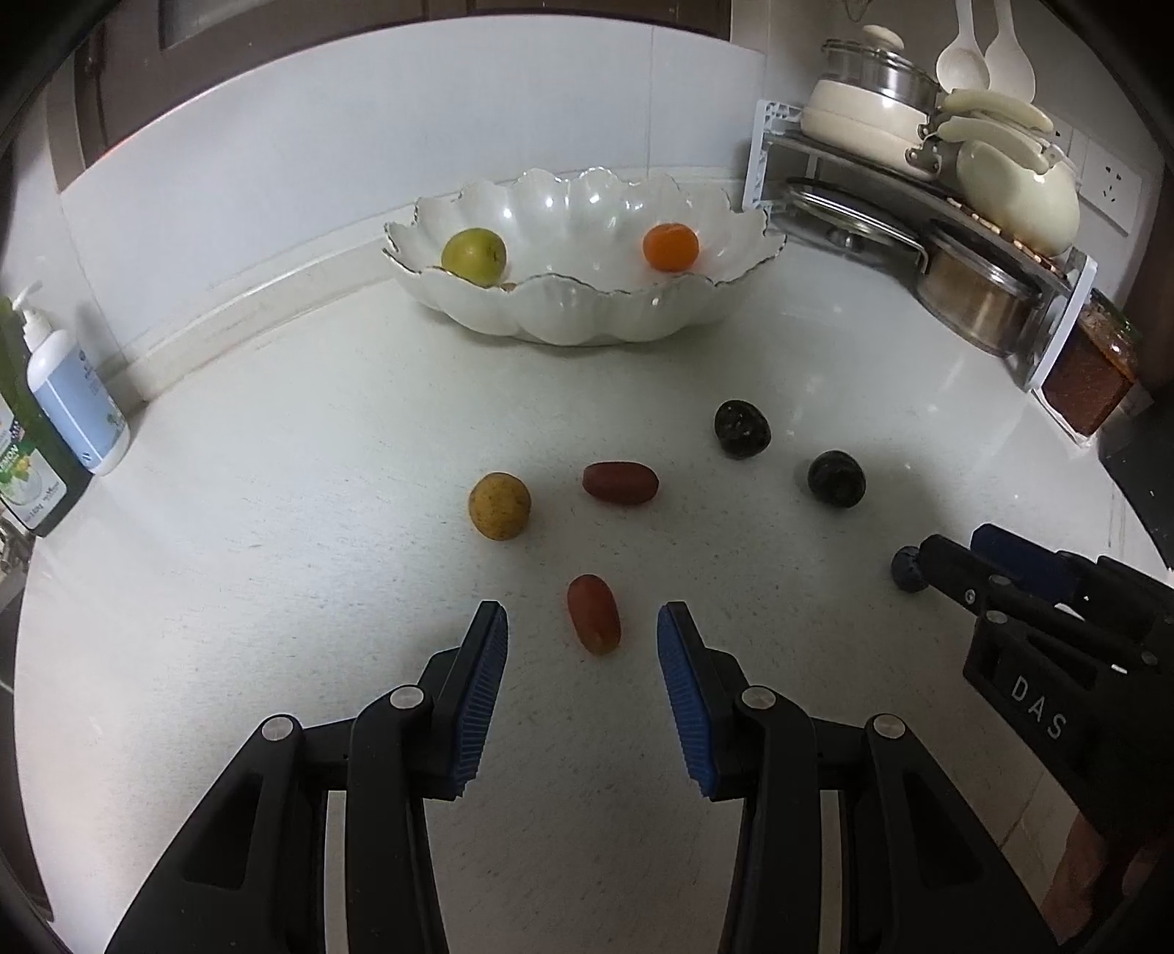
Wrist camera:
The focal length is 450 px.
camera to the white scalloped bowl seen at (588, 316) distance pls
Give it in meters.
0.215 m

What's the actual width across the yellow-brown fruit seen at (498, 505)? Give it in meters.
0.025 m

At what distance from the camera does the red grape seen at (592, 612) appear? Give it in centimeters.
15.5 cm

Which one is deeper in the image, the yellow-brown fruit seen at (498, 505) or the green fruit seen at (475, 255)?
the green fruit

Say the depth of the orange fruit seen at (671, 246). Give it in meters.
0.308 m

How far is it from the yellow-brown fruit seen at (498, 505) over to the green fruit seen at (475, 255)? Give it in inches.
8.2 in

